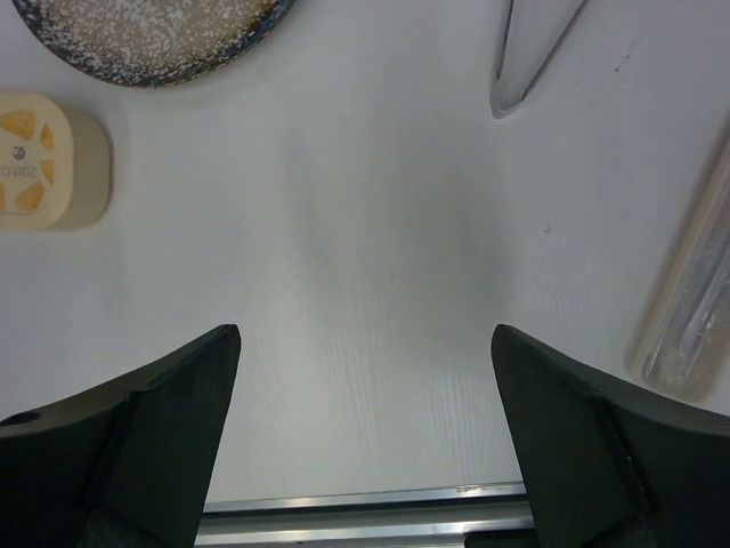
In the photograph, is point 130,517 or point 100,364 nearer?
point 130,517

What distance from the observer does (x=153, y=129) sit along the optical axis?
363 mm

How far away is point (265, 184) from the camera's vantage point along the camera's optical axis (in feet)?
1.156

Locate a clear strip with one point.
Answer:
[684, 297]

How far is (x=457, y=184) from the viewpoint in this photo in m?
0.331

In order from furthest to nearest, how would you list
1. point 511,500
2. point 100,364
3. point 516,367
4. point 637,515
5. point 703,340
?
point 100,364, point 511,500, point 703,340, point 516,367, point 637,515

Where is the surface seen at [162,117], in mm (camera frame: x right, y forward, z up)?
(-169, 361, 132)

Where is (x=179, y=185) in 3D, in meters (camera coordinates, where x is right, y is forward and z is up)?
(-0.155, 0.363, 0.076)

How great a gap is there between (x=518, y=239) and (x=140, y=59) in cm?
32.5

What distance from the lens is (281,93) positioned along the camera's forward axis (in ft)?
1.134

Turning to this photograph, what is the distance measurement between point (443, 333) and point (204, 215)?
21.2 centimetres

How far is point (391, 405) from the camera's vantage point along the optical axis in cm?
34.9

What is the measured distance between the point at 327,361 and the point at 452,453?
120mm

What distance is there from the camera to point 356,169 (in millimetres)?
341

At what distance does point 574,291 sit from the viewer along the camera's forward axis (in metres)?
0.324

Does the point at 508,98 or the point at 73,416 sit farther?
the point at 508,98

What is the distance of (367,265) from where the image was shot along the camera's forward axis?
0.344 meters

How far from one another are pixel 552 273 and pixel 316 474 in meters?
0.243
